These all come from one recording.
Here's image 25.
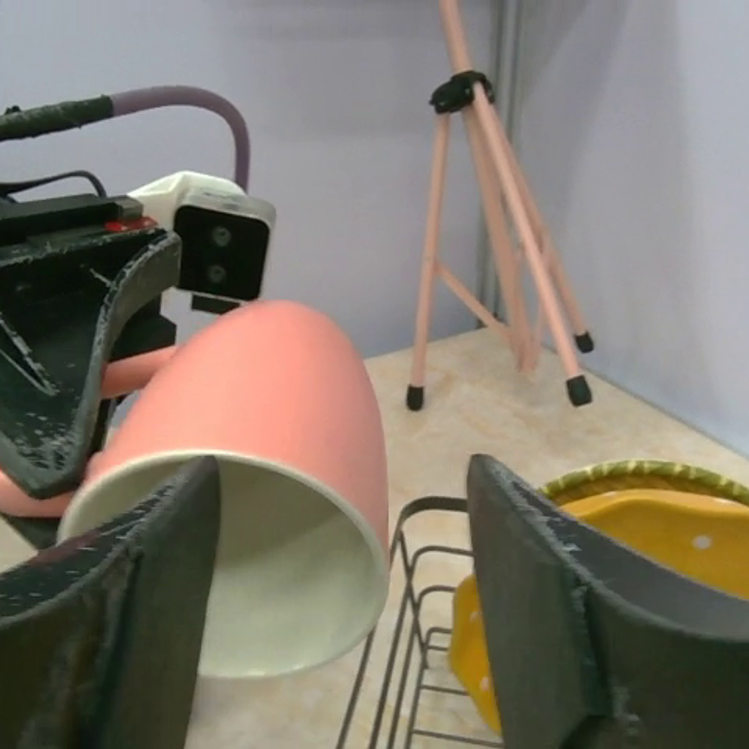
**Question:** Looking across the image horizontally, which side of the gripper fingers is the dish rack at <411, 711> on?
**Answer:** Right

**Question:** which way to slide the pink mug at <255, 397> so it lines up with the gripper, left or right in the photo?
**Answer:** Right

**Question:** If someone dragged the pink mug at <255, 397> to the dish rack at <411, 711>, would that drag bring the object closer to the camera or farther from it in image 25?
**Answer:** Farther

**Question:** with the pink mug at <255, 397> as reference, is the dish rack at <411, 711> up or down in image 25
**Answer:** Down

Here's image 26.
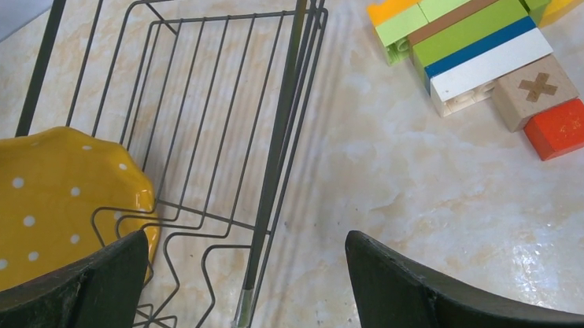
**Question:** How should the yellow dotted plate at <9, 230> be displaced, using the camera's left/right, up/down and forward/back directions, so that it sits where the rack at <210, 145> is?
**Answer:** Right 5.5 inches / up 3.0 inches / forward 3.6 inches

